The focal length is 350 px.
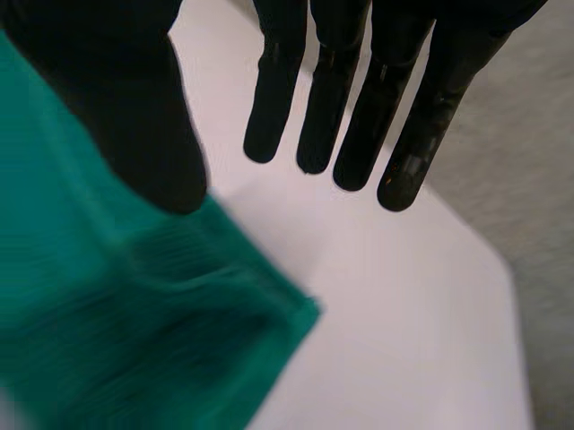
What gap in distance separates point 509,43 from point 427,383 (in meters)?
0.474

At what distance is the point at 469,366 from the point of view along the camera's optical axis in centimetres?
37.2

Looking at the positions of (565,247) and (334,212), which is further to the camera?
(565,247)

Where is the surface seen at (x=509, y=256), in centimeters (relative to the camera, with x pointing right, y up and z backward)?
(39.6, -7.8, -61.3)

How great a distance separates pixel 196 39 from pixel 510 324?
0.582 m

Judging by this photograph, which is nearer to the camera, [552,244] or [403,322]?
[403,322]

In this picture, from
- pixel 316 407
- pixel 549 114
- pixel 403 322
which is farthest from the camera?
pixel 549 114

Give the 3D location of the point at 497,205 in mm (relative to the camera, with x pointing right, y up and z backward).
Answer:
(359, 11, -590)

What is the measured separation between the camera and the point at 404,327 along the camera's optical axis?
349 millimetres

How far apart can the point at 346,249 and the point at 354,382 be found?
0.133 meters

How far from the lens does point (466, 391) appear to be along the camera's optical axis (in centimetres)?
34.6

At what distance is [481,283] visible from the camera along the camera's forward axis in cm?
50.5

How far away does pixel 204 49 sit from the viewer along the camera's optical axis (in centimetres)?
46.5

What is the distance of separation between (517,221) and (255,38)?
1.772 feet

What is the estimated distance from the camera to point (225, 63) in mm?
477

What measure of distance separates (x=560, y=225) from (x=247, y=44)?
577mm

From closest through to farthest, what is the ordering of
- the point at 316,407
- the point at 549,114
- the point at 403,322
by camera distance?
the point at 316,407 → the point at 403,322 → the point at 549,114

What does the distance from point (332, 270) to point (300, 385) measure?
11.7 centimetres

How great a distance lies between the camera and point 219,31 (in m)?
0.530

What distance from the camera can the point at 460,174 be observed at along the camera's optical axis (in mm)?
596

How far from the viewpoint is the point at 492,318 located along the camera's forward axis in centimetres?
46.4

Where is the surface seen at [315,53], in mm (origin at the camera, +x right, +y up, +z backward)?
(56, 282, -624)
